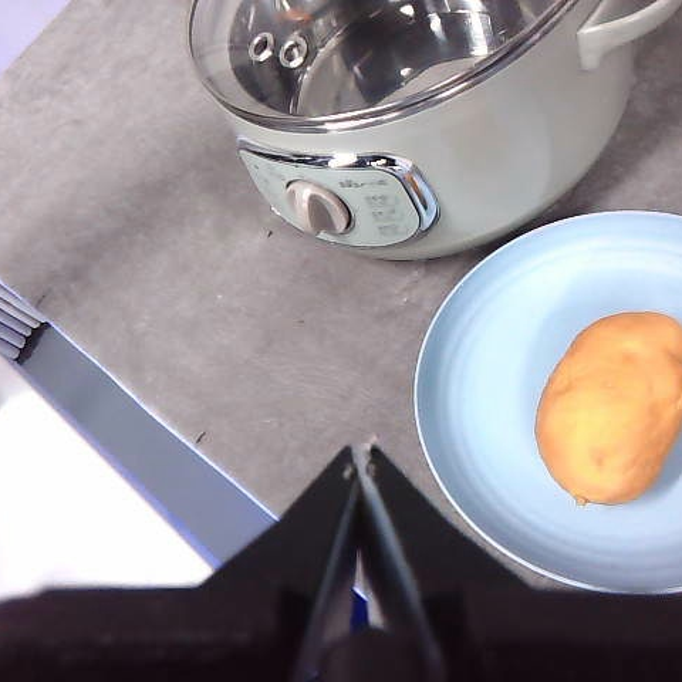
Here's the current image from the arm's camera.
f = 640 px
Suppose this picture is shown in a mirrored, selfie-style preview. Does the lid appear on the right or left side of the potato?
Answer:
right
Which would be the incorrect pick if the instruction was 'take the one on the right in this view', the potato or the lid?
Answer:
the lid
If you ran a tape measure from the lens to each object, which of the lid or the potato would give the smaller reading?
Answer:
the potato
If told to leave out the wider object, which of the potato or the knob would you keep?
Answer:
the knob
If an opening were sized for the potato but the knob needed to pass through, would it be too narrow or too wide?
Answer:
too wide
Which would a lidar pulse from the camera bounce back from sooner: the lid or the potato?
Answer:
the potato
